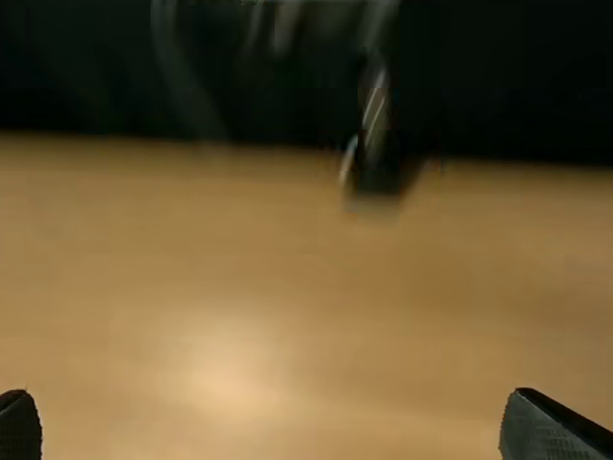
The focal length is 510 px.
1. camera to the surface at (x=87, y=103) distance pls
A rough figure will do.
~66 centimeters
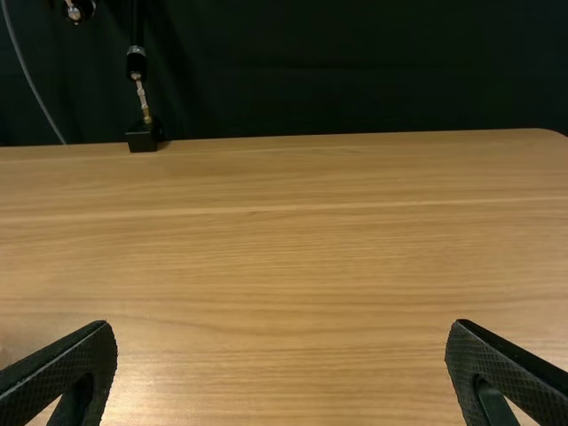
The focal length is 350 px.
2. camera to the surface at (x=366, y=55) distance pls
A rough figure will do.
~63 centimeters
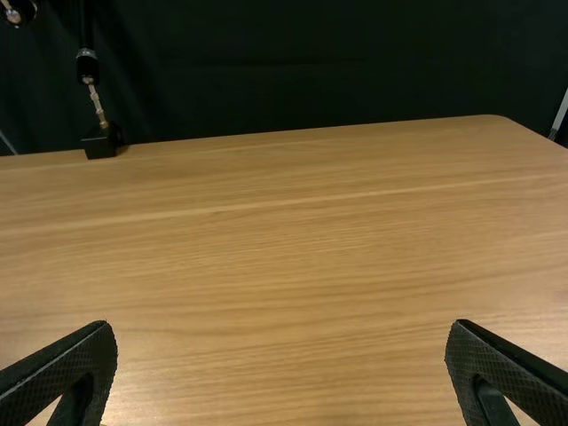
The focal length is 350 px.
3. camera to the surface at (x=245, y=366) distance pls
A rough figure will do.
~25 centimeters
